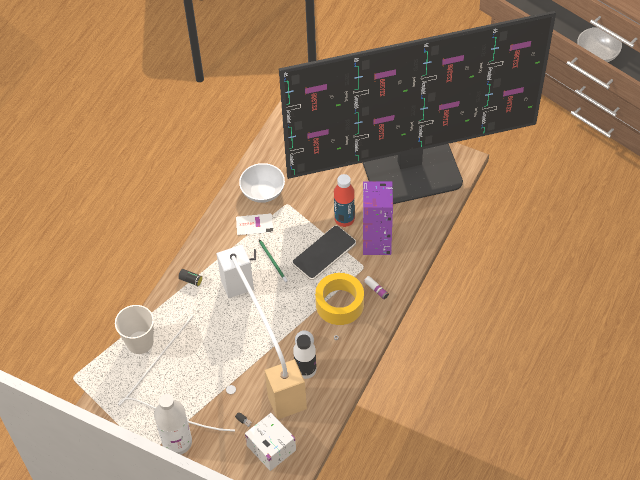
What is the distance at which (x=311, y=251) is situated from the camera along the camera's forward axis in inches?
119.17

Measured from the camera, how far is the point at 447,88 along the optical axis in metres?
2.93

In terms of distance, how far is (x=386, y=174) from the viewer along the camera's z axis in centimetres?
314.6

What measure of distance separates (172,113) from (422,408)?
4.386ft

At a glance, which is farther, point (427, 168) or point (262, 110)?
point (262, 110)

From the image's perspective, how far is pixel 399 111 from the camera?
2.95m

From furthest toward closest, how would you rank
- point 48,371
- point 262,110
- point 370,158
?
point 262,110
point 48,371
point 370,158

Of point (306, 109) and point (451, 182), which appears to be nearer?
point (306, 109)

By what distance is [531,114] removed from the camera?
3088mm

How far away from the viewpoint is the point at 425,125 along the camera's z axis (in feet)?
9.90

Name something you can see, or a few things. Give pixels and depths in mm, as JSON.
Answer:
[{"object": "bottle", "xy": [305, 356], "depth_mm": 2772}, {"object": "battery", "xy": [190, 277], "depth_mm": 2975}]

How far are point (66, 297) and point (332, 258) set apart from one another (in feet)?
3.85

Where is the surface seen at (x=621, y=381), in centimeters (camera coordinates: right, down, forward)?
(85.6, 40.2, 367.0)

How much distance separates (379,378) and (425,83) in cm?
109.7

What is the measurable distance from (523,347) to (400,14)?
1.36 metres

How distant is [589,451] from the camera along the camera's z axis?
11.653 feet

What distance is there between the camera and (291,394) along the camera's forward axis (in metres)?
2.72

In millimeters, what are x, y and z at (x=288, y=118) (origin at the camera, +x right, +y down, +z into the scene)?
(-70, -270, 2872)
